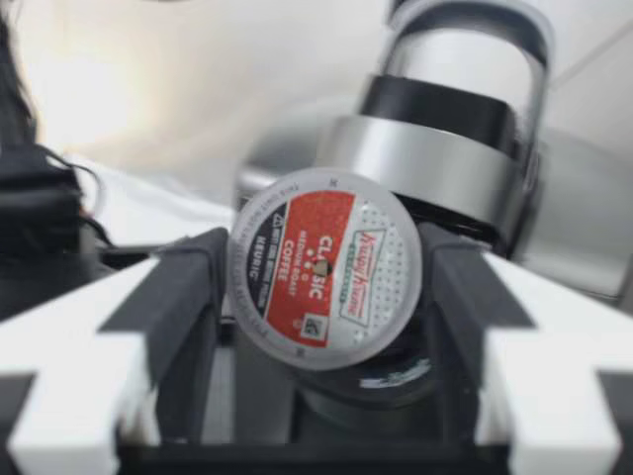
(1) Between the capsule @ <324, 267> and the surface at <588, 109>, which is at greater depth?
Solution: The surface at <588, 109> lies farther out.
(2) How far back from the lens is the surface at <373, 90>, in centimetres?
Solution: I'd estimate 29.8 centimetres.
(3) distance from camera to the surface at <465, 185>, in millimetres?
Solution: Roughly 275 millimetres.
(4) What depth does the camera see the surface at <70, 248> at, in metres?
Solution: 0.639 metres.
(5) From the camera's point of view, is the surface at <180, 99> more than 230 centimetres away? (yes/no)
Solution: no
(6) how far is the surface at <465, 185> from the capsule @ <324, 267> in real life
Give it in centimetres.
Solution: Best guess: 17.0 centimetres.
